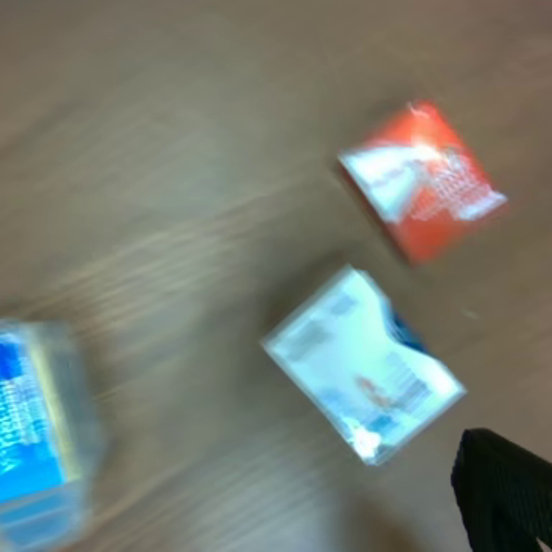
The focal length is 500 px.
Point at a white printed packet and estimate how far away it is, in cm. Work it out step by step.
Location: (345, 350)
Endpoints: (307, 301), (419, 429)
Size in the image = sqrt((419 - 307)^2 + (429 - 301)^2) = 170 px
True size ≈ 11.3 cm
Depth = focal length * true size / size in the image = 500 * 11.3 / 170 = 33.2 cm
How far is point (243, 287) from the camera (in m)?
0.369
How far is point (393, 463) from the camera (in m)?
0.367
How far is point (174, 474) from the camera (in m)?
0.375
